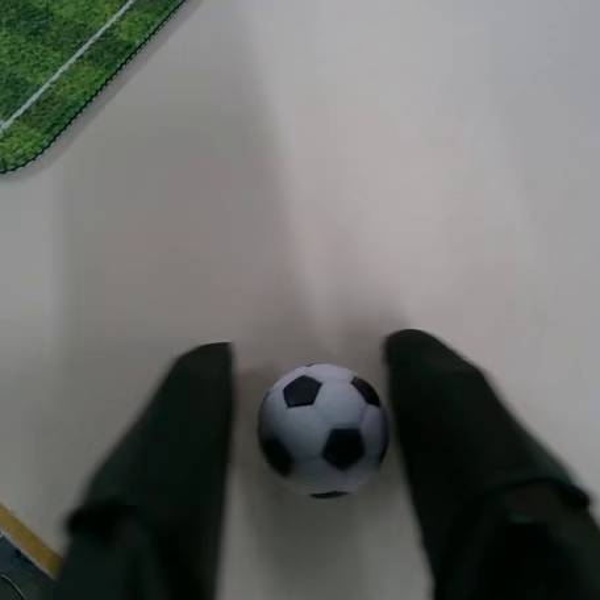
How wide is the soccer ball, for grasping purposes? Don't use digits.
Two centimetres.
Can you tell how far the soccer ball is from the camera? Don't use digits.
Eight centimetres.
